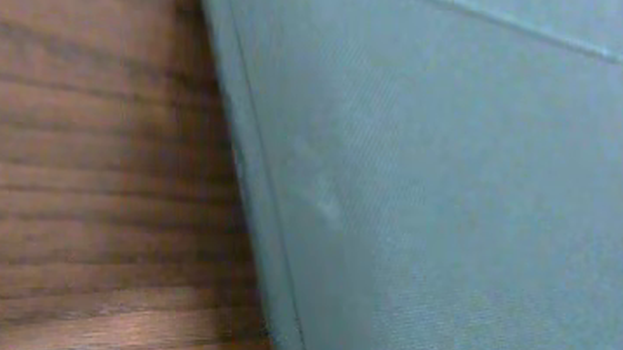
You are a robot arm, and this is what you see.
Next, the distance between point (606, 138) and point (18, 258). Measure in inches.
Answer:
7.9 inches
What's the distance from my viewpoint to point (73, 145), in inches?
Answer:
3.9 inches
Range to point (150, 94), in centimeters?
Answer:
11.0 centimeters
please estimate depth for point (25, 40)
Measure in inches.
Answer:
3.7 inches
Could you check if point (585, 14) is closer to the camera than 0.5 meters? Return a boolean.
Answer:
true
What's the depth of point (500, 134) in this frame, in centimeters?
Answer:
17.6 centimeters
